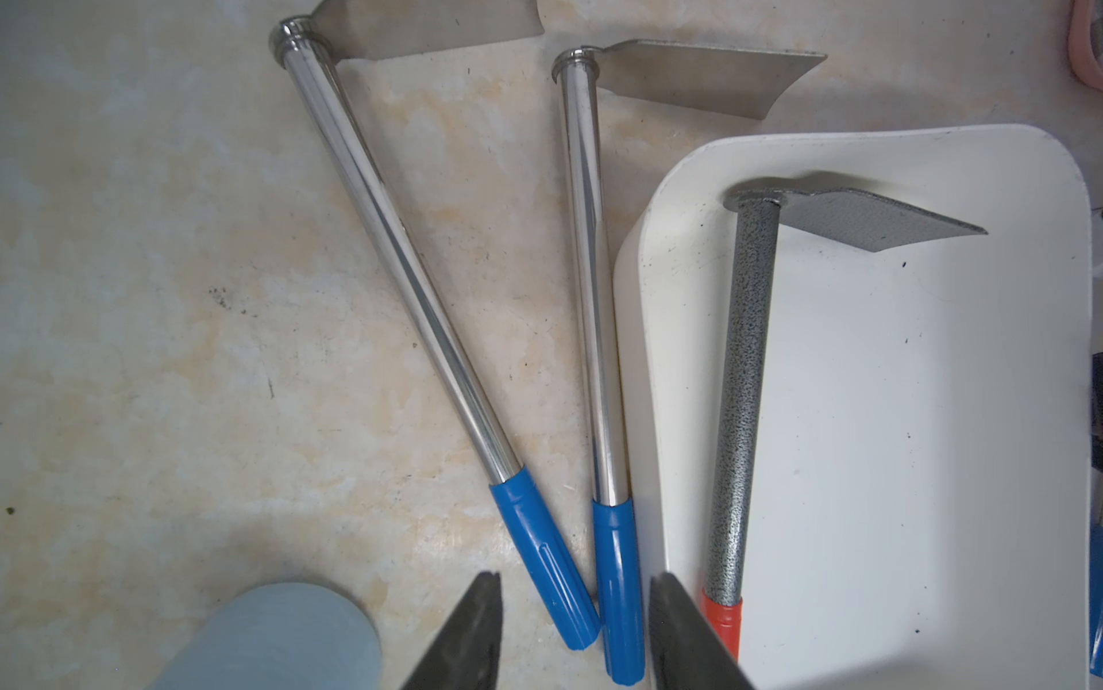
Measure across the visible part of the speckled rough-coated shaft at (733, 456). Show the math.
True size ≈ 22.0 cm
Edges: (719, 603), (760, 196)
Size in pixels = √((760 − 719)² + (603 − 196)²) = 409 px
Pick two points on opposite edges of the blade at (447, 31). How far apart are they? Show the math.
True size ≈ 11.7 cm
Edges: (319, 31), (543, 31)
Size in pixels = 543 − 319 = 224 px
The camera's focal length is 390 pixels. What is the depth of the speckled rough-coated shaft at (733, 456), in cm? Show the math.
Depth = focal length × true size / size in pixels = 390 × 22.0 / 409 = 21.0 cm
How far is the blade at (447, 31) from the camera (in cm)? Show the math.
Depth = focal length × true size / size in pixels = 390 × 11.7 / 224 = 20.4 cm
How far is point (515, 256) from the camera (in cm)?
23.6
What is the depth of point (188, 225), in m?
0.21
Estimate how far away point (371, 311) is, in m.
0.23
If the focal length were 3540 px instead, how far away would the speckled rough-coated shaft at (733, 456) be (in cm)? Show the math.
Depth = focal length × true size / size in pixels = 3540 × 22.0 / 409 = 190.4 cm
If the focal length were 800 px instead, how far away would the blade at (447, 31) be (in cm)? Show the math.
Depth = focal length × true size / size in pixels = 800 × 11.7 / 224 = 41.8 cm
